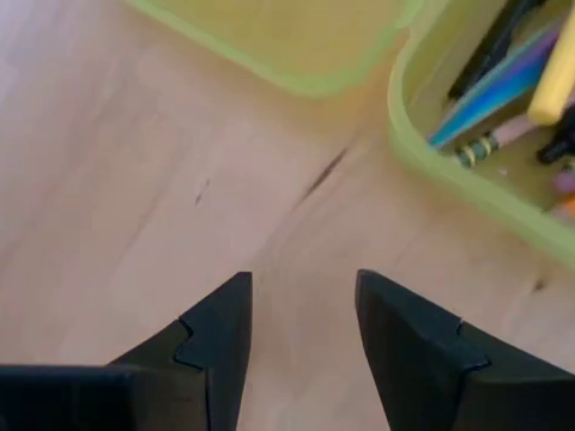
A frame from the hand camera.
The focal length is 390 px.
- point (60, 164) z-depth (centimetres): 16.7
- direct distance point (205, 85)–point (60, 164) (centimetres): 7.5
- range to point (234, 375) (centimetres): 7.9
- foreground pick, point (369, 334) vs point (267, 129): point (369, 334)
- point (369, 334)–point (234, 375) distance (centimetres): 3.4
- depth to point (205, 85) (centimetres): 16.6
